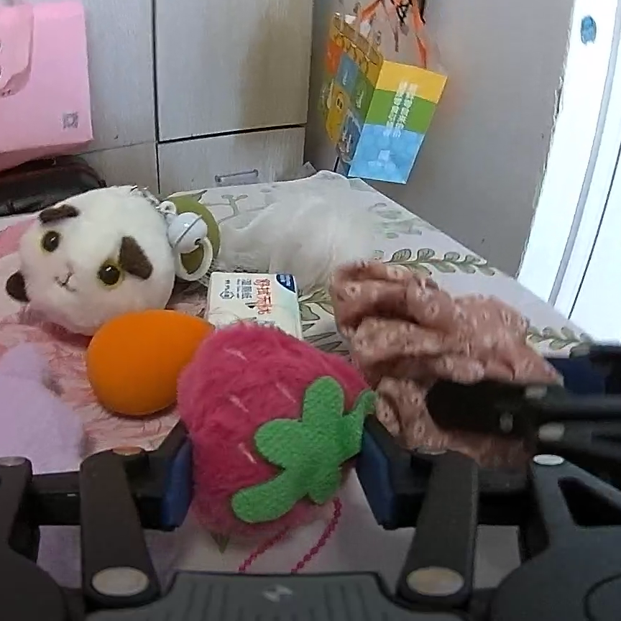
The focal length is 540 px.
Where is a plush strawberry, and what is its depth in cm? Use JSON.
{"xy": [274, 410], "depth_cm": 13.0}
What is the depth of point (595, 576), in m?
0.053
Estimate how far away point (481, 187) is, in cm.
72.1
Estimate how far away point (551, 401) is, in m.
0.132
